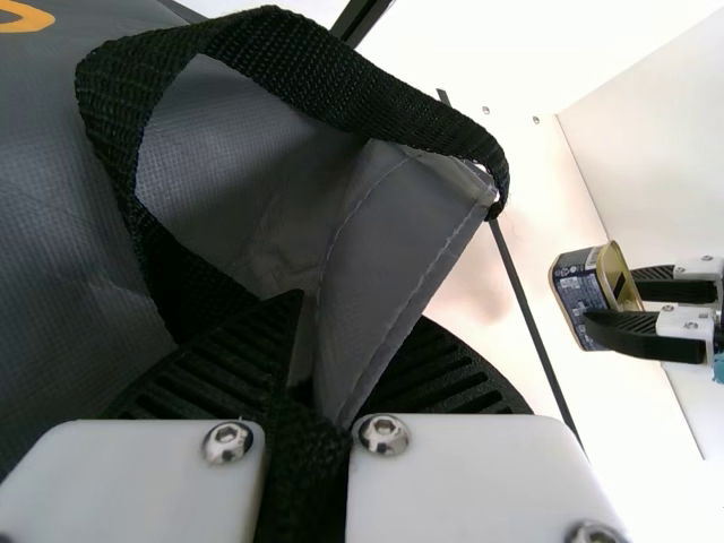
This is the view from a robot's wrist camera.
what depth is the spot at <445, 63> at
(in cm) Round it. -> That's 53 cm.
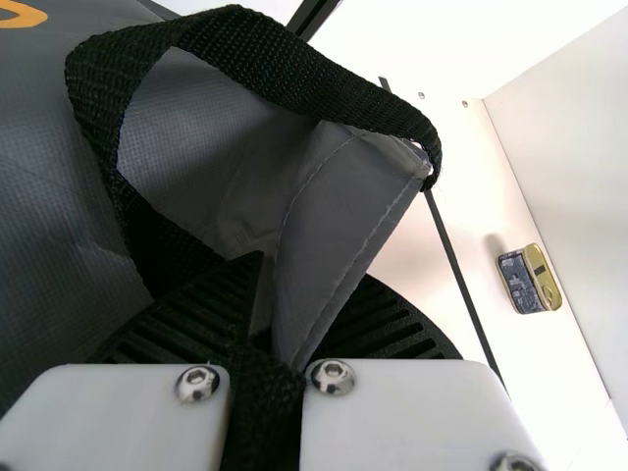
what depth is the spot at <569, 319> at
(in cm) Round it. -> That's 67 cm.
